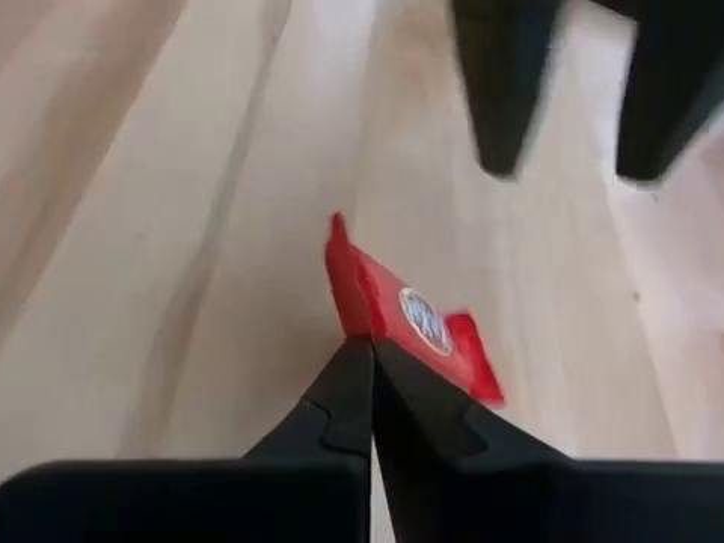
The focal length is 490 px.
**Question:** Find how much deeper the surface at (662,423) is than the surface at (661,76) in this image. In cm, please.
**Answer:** About 7.5 cm

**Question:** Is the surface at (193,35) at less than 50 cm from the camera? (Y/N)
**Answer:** Y

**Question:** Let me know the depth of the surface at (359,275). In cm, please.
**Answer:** About 12.4 cm

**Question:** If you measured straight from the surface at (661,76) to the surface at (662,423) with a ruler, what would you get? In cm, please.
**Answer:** About 13.8 cm

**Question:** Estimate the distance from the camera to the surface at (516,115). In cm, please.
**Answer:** About 10.8 cm

